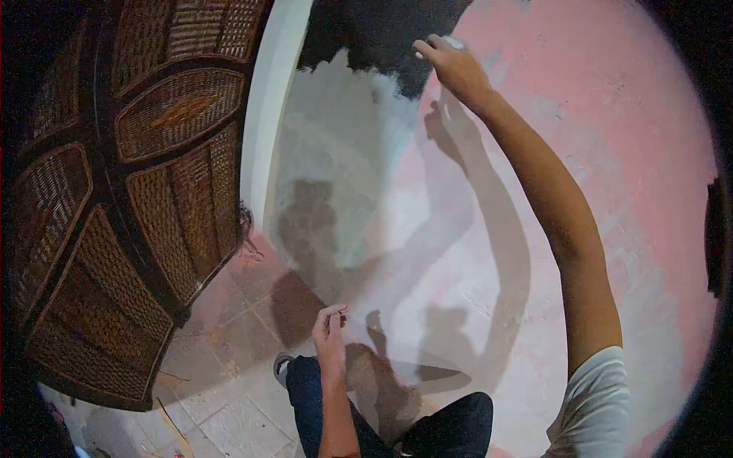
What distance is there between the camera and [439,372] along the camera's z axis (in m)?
0.859

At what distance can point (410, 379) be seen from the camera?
1.001m

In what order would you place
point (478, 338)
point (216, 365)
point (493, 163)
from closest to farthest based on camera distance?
point (493, 163), point (478, 338), point (216, 365)

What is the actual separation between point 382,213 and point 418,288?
10.99 inches

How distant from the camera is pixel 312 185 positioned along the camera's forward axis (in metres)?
0.856

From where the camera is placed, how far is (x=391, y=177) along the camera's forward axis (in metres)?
0.641

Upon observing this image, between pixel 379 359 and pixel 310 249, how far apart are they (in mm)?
654

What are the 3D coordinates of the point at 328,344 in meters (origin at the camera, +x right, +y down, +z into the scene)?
(-0.072, 0.204, 0.414)

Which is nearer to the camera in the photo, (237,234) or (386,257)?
(386,257)

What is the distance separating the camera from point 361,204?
751mm

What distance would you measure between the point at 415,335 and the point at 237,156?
0.960 metres

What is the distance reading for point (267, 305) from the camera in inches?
42.85

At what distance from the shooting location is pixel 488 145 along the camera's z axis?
0.447 metres

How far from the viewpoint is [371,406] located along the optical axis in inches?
37.84

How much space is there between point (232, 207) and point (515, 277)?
1.049m

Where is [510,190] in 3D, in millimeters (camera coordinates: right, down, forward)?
(328, -108, 454)

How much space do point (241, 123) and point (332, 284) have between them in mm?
764

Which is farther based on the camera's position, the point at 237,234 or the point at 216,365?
the point at 237,234

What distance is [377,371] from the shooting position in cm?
104.7

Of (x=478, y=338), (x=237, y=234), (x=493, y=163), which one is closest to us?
(x=493, y=163)

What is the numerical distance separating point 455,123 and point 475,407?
0.907 m

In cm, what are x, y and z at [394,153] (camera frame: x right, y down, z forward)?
(7.7, -23.0, 60.6)
